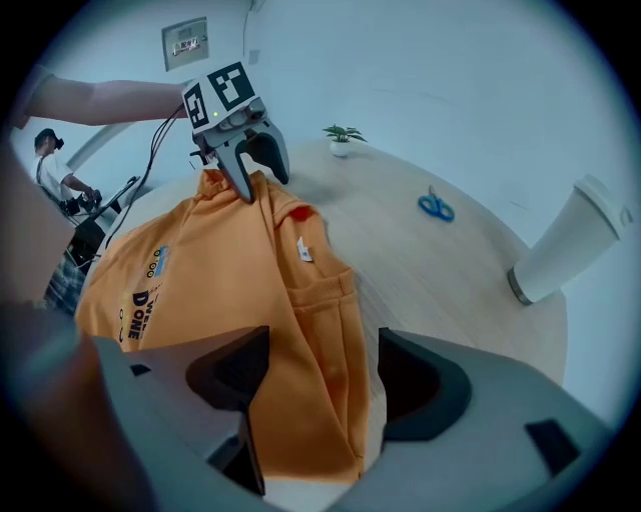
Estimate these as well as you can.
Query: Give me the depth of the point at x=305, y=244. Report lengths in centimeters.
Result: 16.6
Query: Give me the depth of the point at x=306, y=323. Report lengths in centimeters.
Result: 11.7
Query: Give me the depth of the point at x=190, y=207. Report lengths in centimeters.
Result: 21.7
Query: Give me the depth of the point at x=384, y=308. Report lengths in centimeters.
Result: 13.3
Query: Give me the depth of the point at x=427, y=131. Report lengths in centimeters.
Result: 30.9
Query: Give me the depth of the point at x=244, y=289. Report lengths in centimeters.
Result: 13.6
